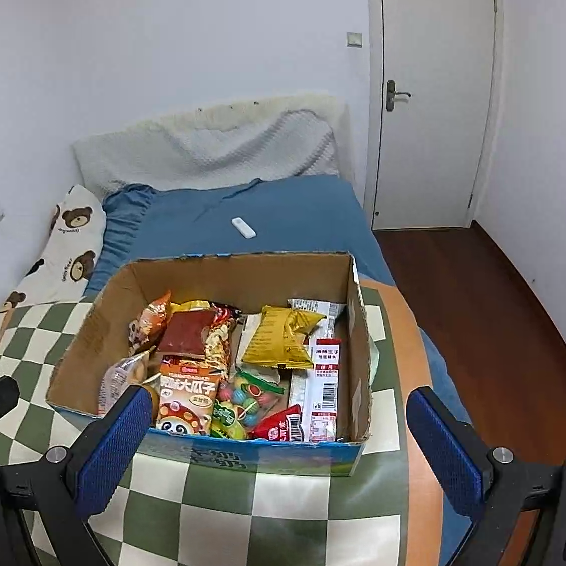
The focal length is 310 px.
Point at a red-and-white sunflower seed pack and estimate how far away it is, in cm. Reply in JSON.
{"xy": [187, 395], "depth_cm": 32.1}
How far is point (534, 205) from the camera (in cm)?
117.0
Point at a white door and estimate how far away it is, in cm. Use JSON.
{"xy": [431, 94], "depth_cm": 122.0}
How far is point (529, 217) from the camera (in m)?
1.24
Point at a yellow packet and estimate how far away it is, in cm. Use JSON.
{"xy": [280, 338], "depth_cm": 33.9}
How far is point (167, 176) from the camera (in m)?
1.47
